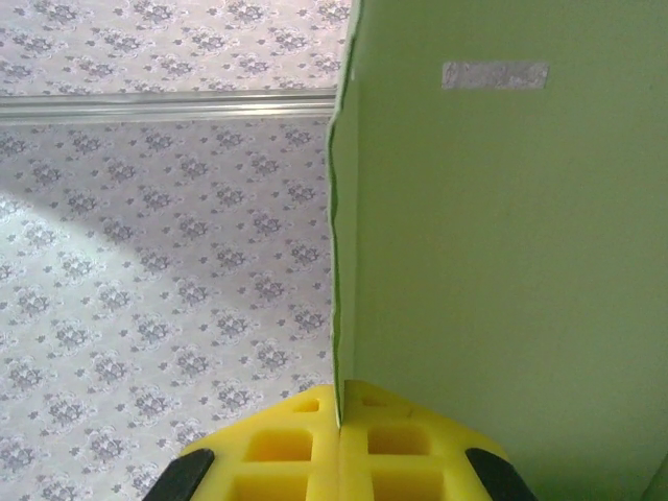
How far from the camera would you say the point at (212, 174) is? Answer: About 75.2cm
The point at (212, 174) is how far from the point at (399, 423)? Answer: About 74.1cm
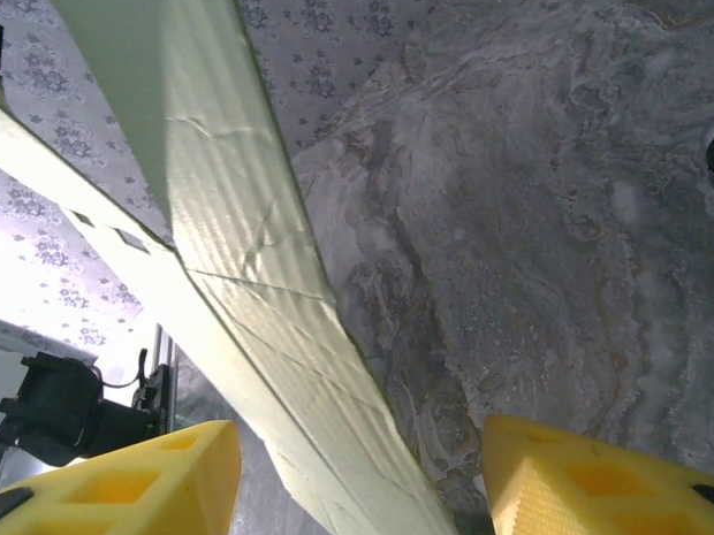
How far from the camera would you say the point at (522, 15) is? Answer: About 43.7cm
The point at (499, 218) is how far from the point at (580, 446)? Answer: About 26.5cm
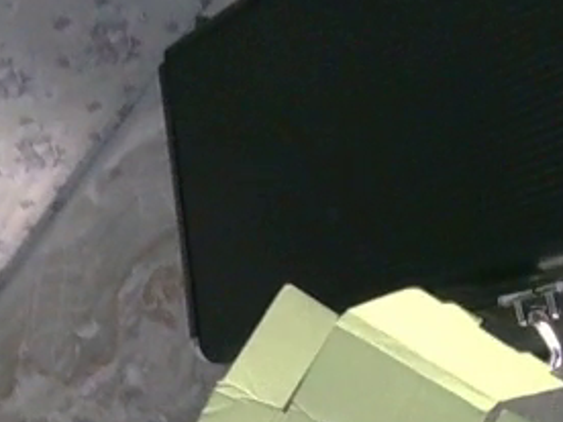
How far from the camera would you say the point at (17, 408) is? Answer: About 68.8cm
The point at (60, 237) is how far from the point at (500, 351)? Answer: About 45.3cm
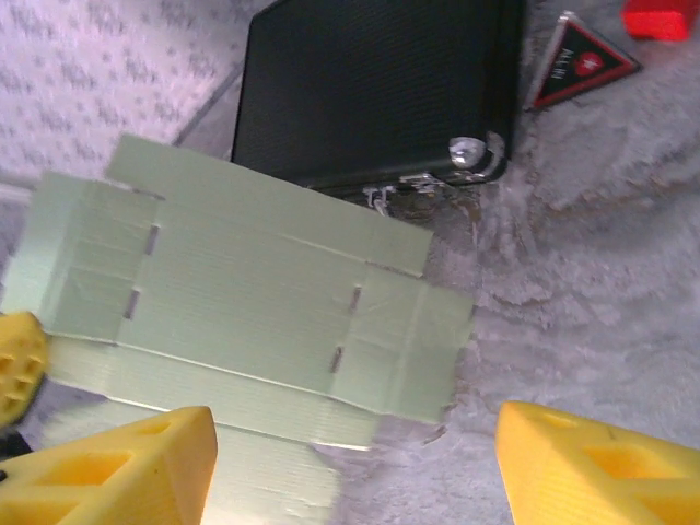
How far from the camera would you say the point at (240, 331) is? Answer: About 28.7cm
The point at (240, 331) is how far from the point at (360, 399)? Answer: About 9.8cm
